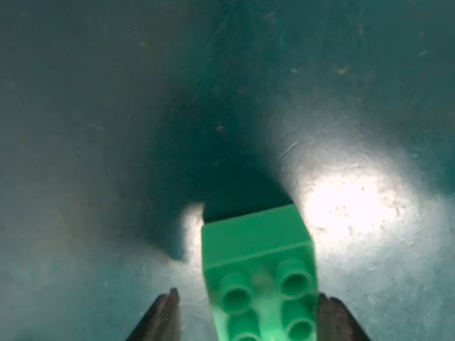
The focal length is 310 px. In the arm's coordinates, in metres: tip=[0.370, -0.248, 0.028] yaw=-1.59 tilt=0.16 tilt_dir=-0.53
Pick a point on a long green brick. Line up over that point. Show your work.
Long green brick: pixel (263, 333)
Where the gripper would land: (251, 317)
Gap right in the image ≈ 0.003 m
Gap up in the image ≈ 0.002 m
Image right, in the arm's axes = (cos(yaw), sin(yaw)) = (cos(-1.59), sin(-1.59)) = (-0.019, -1.000)
Image up, in the arm's axes = (-sin(yaw), cos(yaw)) = (1.000, -0.019)
Move = gap right × image right + gap up × image up = 0.003 × (-0.019, -1.000) + 0.002 × (1.000, -0.019) = (0.002, -0.003) m
Goal = tip + move = (0.370, -0.248) + (0.002, -0.003) = (0.372, -0.251) m
Distance to move = √(0.002² + (-0.003)²) = 0.004 m
Lined up to begin with (within 0.02 m)? 0.004 < 0.02, so yes
